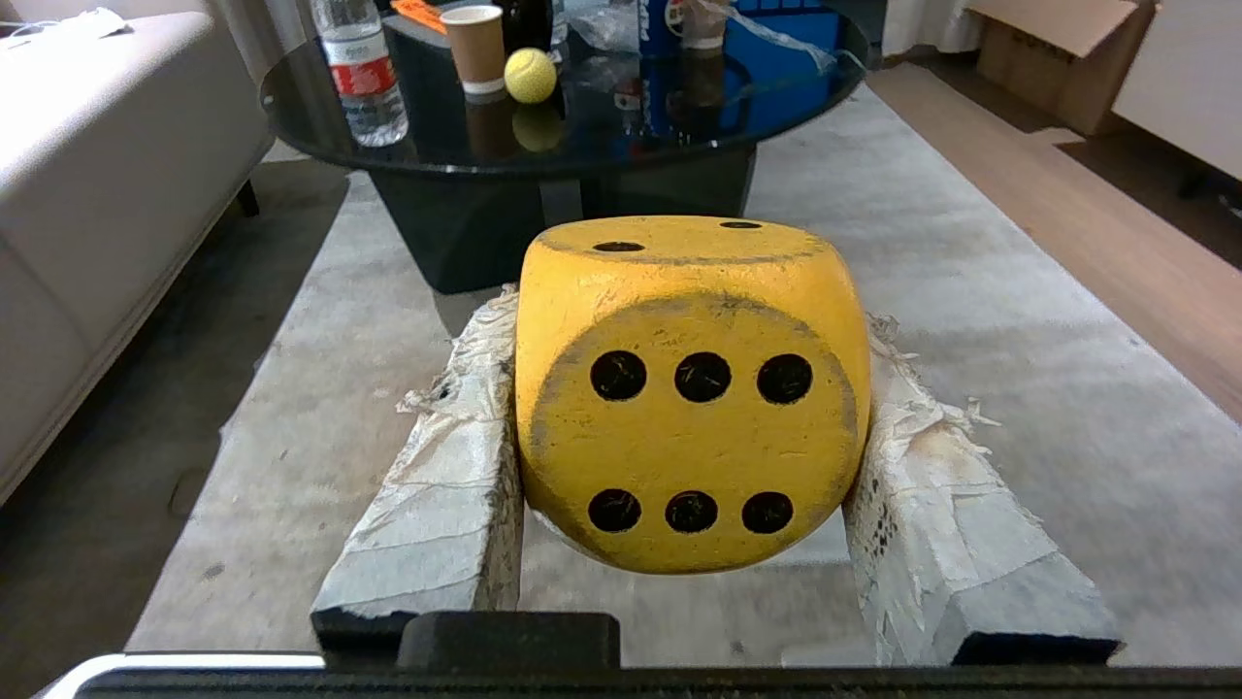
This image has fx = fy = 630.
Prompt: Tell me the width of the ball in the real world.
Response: It's about 0.07 m across.

